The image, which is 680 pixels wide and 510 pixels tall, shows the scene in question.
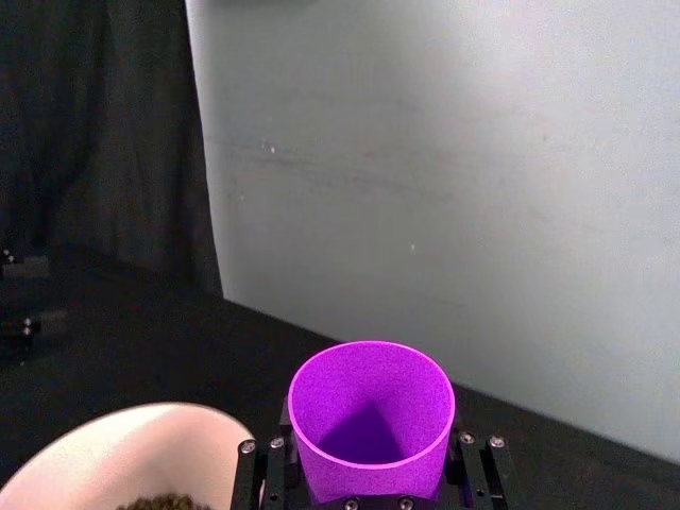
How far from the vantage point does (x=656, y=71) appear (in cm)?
51.8

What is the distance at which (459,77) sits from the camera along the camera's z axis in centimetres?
63.6

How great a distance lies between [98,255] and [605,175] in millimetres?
816

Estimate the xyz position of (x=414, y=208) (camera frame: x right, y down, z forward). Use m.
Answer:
(0.131, -0.081, 0.726)

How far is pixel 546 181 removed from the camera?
611 millimetres

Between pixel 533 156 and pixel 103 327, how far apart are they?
63.1 cm

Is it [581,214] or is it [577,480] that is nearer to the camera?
[577,480]

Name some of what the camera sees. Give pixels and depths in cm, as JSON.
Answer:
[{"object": "cup", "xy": [371, 413], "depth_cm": 16.6}]

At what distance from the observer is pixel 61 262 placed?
0.69 meters

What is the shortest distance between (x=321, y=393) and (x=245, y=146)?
797mm

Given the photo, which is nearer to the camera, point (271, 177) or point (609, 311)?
point (609, 311)

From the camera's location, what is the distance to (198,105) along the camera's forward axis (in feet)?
2.65

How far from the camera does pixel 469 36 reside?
0.61 metres

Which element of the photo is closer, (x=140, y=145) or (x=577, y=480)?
(x=577, y=480)

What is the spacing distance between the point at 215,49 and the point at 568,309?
824 millimetres

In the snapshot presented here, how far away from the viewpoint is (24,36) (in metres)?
0.68

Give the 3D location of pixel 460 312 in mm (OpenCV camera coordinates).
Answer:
(213, 101, 735)

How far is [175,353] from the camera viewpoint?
474mm
